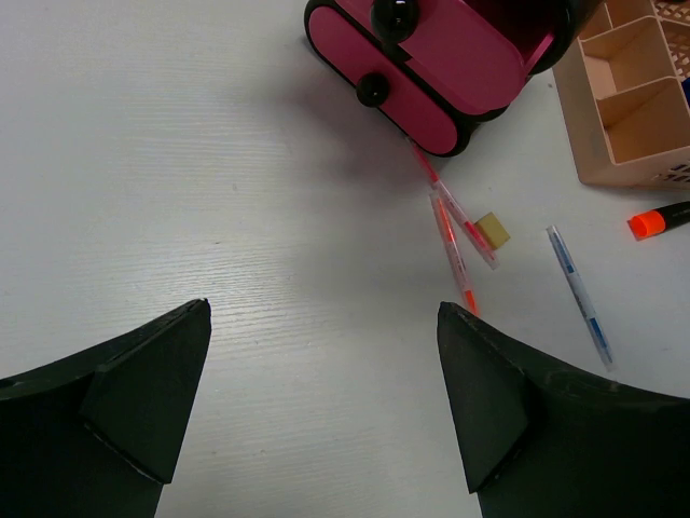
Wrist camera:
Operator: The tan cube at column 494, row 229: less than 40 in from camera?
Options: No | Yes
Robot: Yes
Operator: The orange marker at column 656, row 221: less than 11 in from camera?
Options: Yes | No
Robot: No
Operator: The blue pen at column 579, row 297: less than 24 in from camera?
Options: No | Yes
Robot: Yes
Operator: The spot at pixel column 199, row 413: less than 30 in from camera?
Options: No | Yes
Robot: Yes
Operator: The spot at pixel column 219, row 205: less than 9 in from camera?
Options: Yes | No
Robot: No
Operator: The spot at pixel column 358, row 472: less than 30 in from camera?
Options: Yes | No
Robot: Yes
